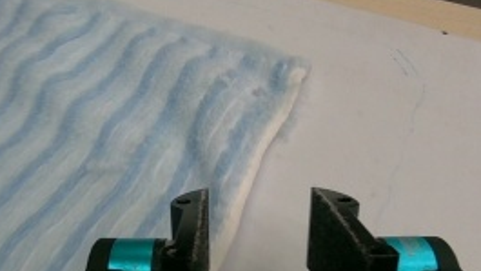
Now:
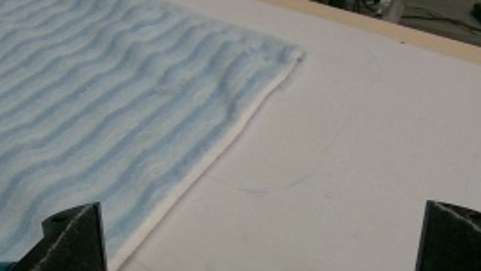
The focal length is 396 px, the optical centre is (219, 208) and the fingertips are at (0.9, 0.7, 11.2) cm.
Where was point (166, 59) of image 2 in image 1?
[100, 103]
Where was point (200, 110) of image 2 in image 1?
[166, 199]
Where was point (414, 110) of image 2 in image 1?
out of view
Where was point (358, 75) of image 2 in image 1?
[393, 99]
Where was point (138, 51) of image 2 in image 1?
[57, 93]
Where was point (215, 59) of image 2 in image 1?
[175, 93]
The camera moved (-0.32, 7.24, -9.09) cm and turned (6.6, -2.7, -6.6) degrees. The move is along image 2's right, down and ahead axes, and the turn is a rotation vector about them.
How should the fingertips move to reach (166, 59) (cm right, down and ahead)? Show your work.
Match in image 1: (100, 103)
Lens distortion: small
Without the rotation = (100, 103) rotated by (-6.6, 2.7, 6.6) degrees = (132, 140)
Disparity in y = 140 - 59 = 81 px
Pixels from centre = 140 - 208 = -68 px
Depth = (focal length · move down - pixels from centre · move ahead) / disparity = (396 · 7.24 - (-68) · (-9.09)) / 81 = (2867.04 - 618.12) / 81 = 2248.92 / 81 = 27.8 cm
Right of the camera = (x - centre x) · depth / focal length = (166 - 219) · 27.8 / 396 = -3.7 cm
Down from the camera = (y - centre y) · depth / focal length = (59 - 208) · 27.8 / 396 = -10.5 cm
Offset = (right, down, depth) - fingertips = (-3.7, -10.5, 27.8) - (0.9, 0.7, 11.2) = (-4.6, -11.2, 16.6) cm
Would the fingertips close on that exact spot? no
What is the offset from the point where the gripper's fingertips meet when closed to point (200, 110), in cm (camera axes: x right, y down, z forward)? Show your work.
Match in image 1: (166, 199)
Lens distortion: small
Without the rotation = (166, 199) rotated by (-6.6, 2.7, 6.6) degrees = (183, 240)
Disparity in y = 240 - 110 = 130 px
Pixels from centre = 240 - 208 = 32 px
Depth = (focal length · move down - pixels from centre · move ahead) / disparity = (396 · 7.24 - 32 · (-9.09)) / 130 = (2867.04 - (-290.88)) / 130 = 3157.92 / 130 = 24.3 cm
Right of the camera = (x - centre x) · depth / focal length = (200 - 219) · 24.3 / 396 = -1.2 cm
Down from the camera = (y - centre y) · depth / focal length = (110 - 208) · 24.3 / 396 = -6.0 cm
Offset = (right, down, depth) - fingertips = (-1.2, -6.0, 24.3) - (0.9, 0.7, 11.2) = (-2.1, -6.7, 13.1) cm
Would the fingertips close on that exact spot? no
